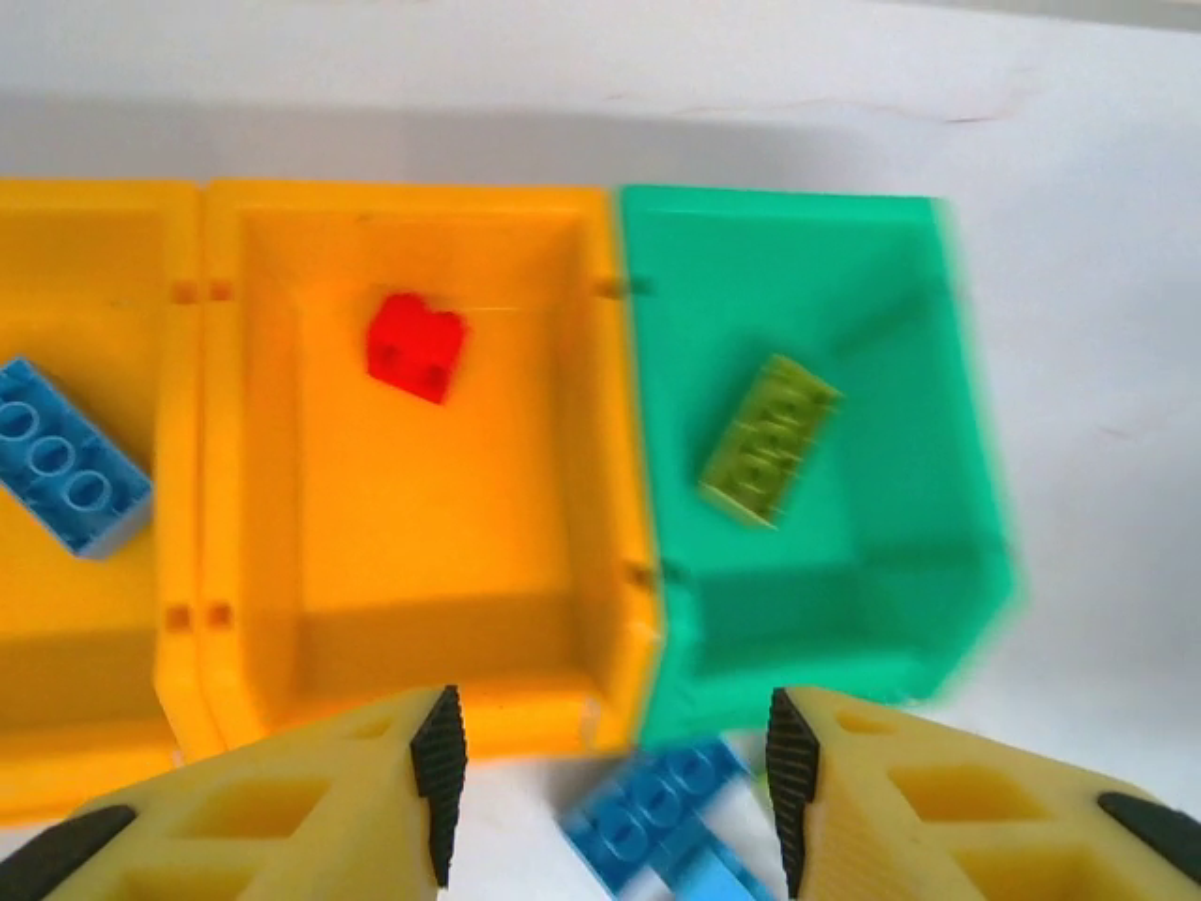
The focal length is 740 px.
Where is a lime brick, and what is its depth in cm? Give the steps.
Position in the image: (772, 440)
Opposite edges: (730, 511), (805, 370)
Span in pixels = √((805 - 730)² + (511 - 370)²) = 160 px
Real span ≈ 6.6 cm
Distance from the camera = focal length × real span / span in pixels = 740 × 6.6 / 160 = 30.5 cm
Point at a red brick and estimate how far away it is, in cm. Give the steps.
Position in the image: (417, 346)
Opposite edges: (369, 324), (457, 362)
Span in pixels = √((457 - 369)² + (362 - 324)²) = 96 px
Real span ≈ 3.3 cm
Distance from the camera = focal length × real span / span in pixels = 740 × 3.3 / 96 = 25.4 cm
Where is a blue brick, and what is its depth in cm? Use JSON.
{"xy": [64, 458], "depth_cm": 23.5}
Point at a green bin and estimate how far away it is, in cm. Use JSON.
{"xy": [845, 622], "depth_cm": 30.3}
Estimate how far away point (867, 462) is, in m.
0.29
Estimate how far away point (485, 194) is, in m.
0.23
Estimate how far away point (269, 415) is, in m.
0.23
